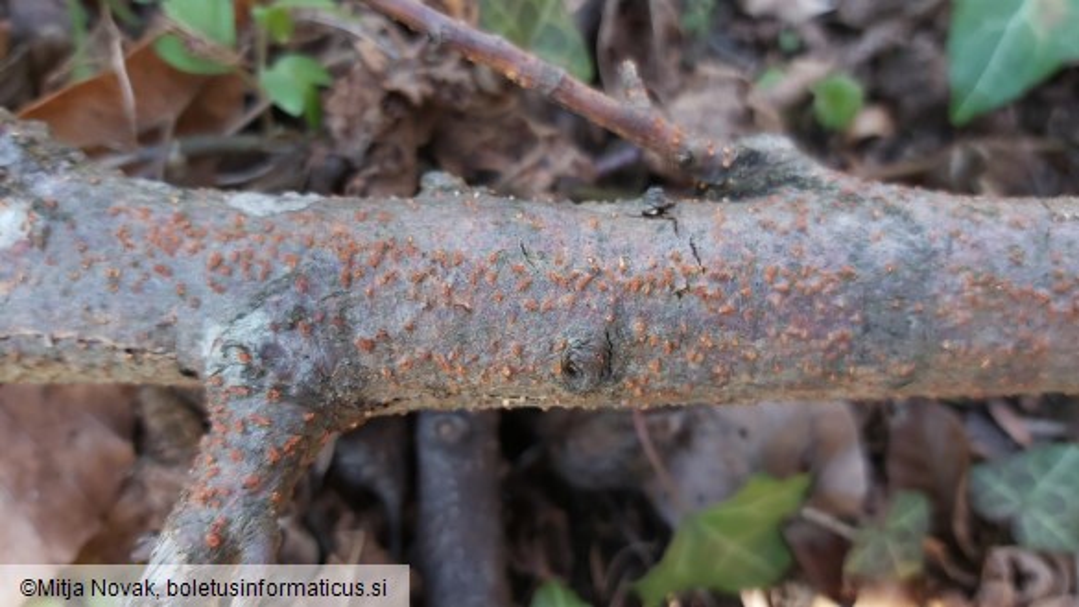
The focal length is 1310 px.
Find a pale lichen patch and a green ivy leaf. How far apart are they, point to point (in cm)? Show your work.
Pale lichen patch: pixel (270, 203), depth ≈ 19.4 cm
Green ivy leaf: pixel (891, 541), depth ≈ 23.7 cm
Gap across the image ≈ 11.9 cm
Depth gap = 23.7 - 19.4 = 4.3 cm
Distance = √(gap across the image² + depth gap²) = √(11.9² + 4.3²) = 12.7 cm
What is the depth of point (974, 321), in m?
0.190
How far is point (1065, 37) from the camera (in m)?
0.234
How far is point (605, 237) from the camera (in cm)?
19.1
